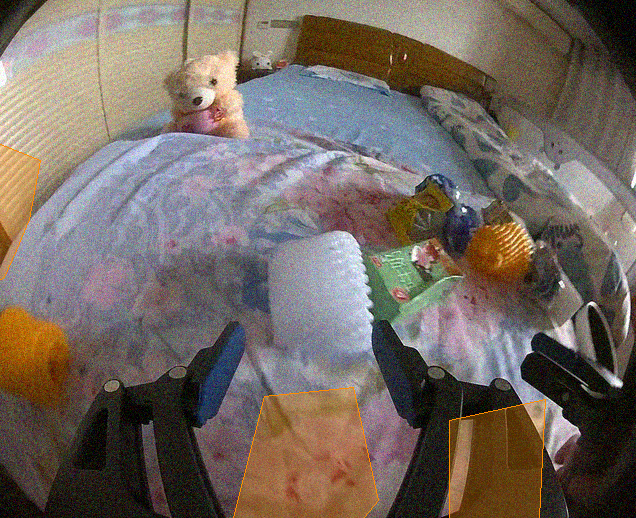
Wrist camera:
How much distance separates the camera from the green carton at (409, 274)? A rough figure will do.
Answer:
approx. 17 centimetres
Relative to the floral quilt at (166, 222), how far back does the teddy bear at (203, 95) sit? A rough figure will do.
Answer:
approx. 10 centimetres
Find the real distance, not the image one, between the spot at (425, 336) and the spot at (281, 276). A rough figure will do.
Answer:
approx. 12 centimetres
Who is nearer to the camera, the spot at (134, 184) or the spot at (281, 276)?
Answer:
the spot at (281, 276)
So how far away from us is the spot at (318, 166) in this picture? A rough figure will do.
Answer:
approx. 31 centimetres
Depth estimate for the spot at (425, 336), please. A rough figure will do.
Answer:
approx. 17 centimetres
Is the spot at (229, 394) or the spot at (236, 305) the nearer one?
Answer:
the spot at (229, 394)
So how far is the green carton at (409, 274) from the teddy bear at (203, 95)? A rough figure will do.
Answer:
approx. 40 centimetres
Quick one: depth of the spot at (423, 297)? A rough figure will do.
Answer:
approx. 17 centimetres
